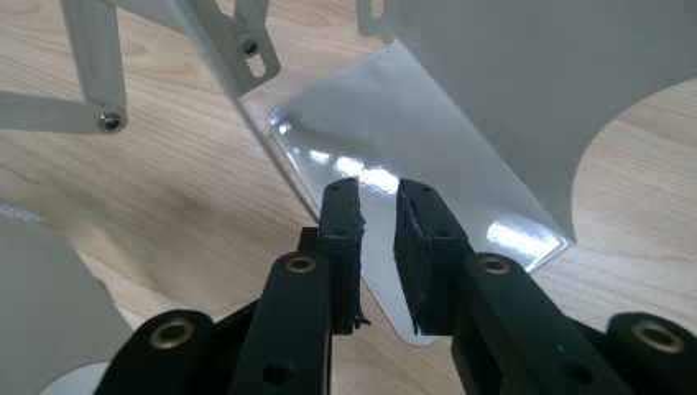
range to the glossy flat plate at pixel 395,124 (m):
0.18
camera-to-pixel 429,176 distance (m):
0.17
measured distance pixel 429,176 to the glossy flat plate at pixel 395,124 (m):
0.03
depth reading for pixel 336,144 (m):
0.18
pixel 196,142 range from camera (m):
0.19
